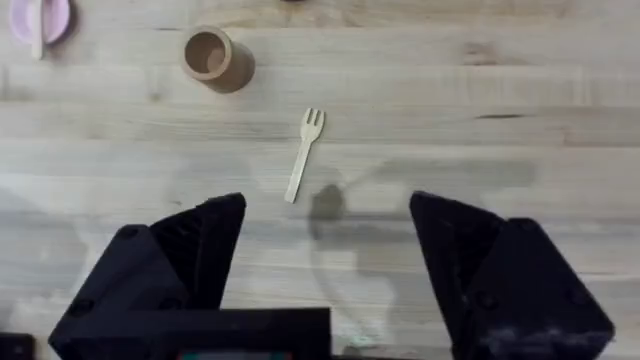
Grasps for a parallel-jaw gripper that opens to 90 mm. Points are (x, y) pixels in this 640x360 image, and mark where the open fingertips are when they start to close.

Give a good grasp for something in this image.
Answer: [[194, 90], [241, 35]]

